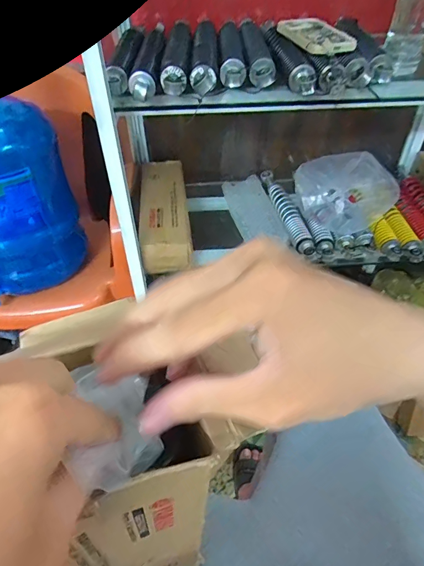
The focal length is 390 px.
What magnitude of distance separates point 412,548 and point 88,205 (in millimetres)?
926

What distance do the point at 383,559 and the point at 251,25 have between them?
2.713 ft

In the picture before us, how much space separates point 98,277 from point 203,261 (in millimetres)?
238

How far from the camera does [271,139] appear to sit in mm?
1071

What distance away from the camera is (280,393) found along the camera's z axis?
16.5 centimetres

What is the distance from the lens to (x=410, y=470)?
47.6 centimetres

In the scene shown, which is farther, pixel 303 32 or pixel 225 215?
pixel 225 215

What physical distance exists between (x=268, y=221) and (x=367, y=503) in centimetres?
63.4

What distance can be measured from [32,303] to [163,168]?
1.438 ft

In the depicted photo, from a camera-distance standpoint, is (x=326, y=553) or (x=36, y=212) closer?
(x=326, y=553)

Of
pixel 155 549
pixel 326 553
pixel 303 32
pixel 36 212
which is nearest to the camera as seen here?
pixel 155 549

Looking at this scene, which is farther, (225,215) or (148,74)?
(225,215)

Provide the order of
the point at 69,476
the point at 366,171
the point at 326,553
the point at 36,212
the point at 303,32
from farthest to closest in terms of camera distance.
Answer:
1. the point at 366,171
2. the point at 36,212
3. the point at 303,32
4. the point at 326,553
5. the point at 69,476

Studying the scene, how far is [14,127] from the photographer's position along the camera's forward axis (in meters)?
0.704

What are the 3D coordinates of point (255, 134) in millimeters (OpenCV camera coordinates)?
(116, -397, 1045)

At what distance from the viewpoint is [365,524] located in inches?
17.09

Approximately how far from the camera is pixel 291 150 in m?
1.102

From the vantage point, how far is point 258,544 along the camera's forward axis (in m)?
0.425

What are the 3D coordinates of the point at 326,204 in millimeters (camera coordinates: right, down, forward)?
(256, -176, 876)

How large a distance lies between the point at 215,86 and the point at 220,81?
0.016 meters

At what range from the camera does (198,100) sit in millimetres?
616

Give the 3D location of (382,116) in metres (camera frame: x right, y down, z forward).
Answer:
(0.411, -0.401, 0.941)

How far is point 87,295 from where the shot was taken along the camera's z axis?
0.885m
